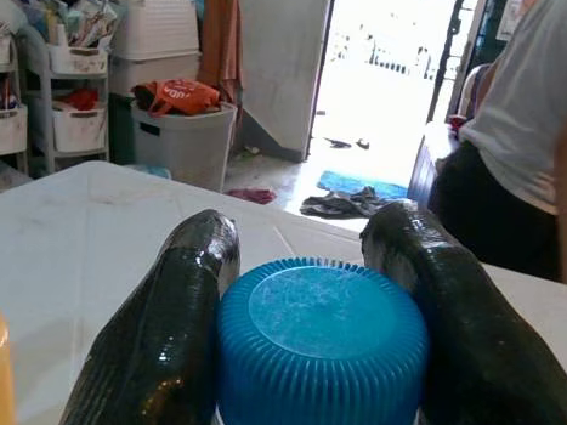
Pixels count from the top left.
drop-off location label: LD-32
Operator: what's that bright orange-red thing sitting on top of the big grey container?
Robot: it looks like an orange-red plastic bag with some white lettering on it.
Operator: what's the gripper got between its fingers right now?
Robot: it has a ribbed blue lid between its two black fingers.
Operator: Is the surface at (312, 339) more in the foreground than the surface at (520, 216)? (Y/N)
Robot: Y
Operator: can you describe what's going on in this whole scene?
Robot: a gripper with two dark fingers is over a white table, with a ribbed blue lid between them. behind it there are storage bins and shelves on the left, and a bright open doorway with cloths on the floor. a person in a light top and dark bottoms is partly visible on the right.
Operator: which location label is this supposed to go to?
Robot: LD-32
